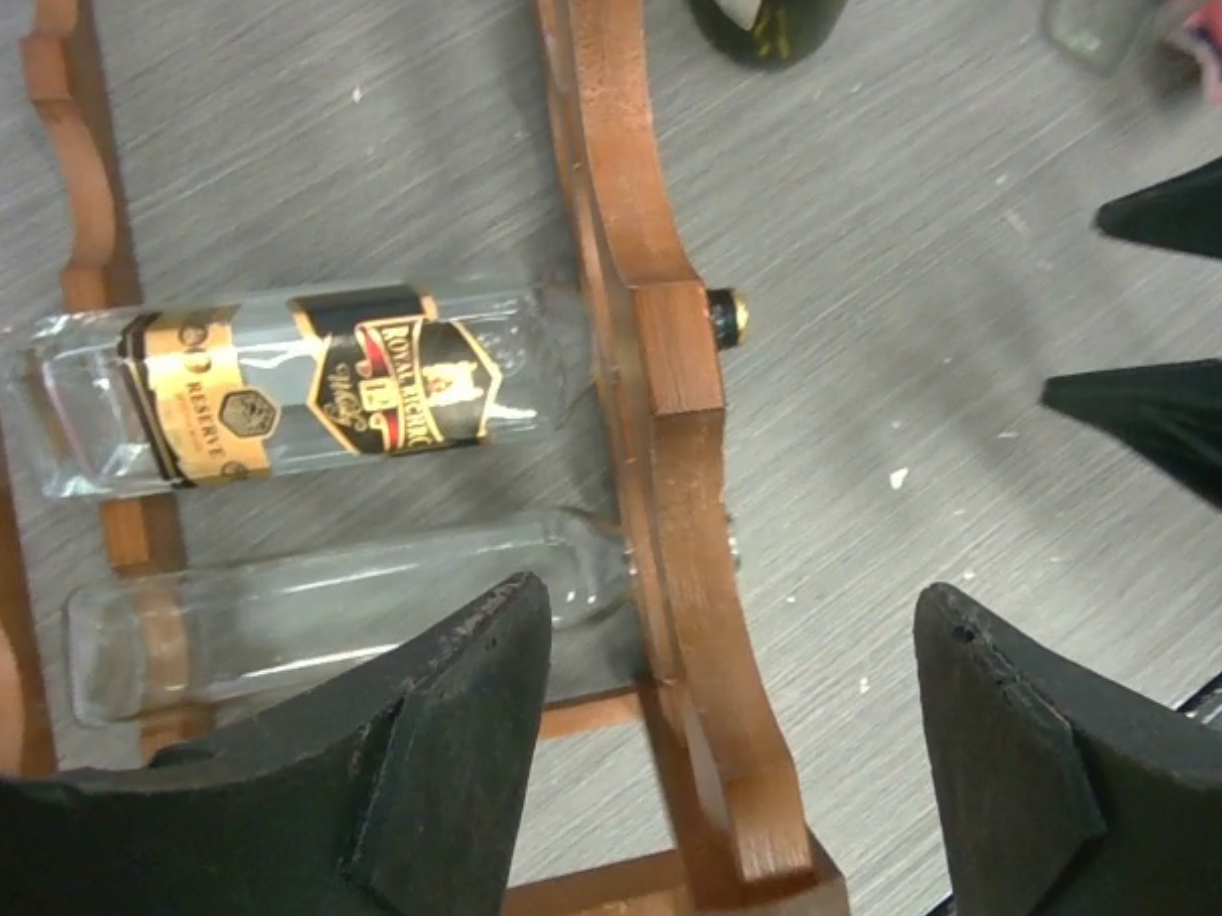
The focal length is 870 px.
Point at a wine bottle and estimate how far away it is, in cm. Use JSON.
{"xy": [282, 381], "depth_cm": 32.2}
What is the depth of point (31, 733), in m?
0.259
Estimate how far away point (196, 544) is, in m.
0.389
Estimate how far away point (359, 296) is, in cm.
32.9
